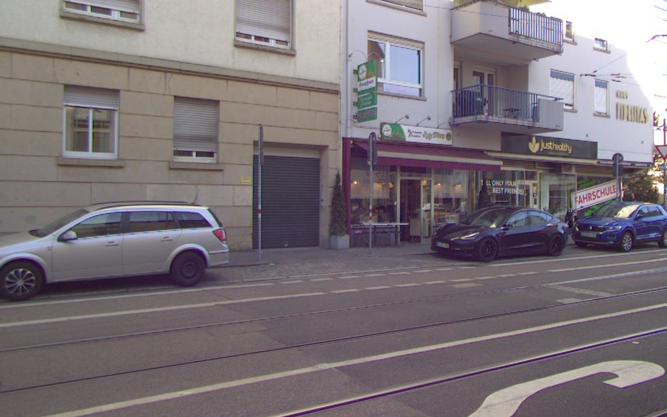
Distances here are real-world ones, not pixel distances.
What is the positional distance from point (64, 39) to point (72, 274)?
6.11m

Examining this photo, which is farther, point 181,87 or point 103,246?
point 181,87

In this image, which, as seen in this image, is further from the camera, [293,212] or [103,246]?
[293,212]

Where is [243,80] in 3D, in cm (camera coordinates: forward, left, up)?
(1498, 244, 335)

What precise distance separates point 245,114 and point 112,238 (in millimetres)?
6215

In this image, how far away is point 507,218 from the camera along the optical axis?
17.1m

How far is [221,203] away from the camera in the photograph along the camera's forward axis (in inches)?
583

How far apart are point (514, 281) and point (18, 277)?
8317 millimetres

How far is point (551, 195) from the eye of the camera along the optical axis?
24965mm

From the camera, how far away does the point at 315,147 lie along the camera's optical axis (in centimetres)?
1662

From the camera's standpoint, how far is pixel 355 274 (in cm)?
1113

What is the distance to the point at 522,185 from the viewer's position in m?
24.8

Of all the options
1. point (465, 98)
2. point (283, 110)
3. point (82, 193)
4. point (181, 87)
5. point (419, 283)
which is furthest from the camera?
point (465, 98)

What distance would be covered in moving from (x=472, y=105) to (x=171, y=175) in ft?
31.8

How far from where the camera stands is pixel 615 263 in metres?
12.1

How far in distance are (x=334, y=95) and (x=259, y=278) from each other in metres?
7.28

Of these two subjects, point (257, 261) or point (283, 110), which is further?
point (283, 110)

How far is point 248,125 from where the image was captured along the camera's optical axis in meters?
15.1

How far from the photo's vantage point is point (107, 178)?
13395 millimetres

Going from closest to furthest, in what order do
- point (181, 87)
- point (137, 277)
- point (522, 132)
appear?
1. point (137, 277)
2. point (181, 87)
3. point (522, 132)

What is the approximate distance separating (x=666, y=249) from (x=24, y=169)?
16975 millimetres

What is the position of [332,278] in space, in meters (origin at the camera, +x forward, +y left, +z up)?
(10.66, 0.01, -1.29)

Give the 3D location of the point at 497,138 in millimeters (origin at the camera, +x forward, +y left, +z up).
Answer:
(20171, -6150, 2510)
